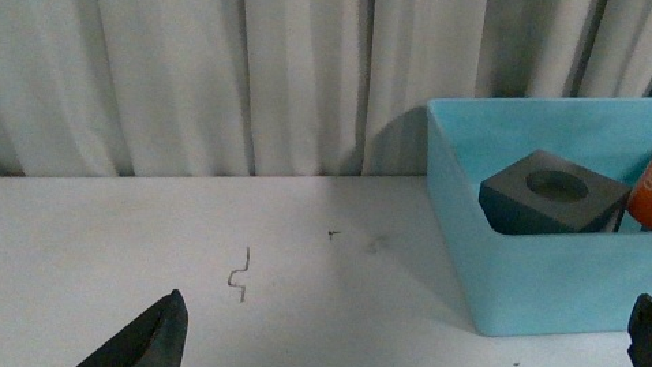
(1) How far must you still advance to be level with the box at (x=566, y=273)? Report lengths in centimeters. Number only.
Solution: 21.9
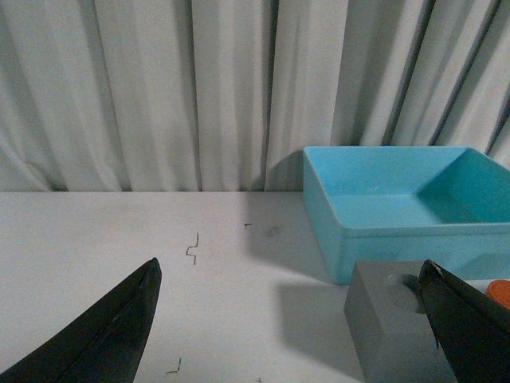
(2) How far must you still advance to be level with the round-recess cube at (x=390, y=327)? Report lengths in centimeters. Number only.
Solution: 10.2
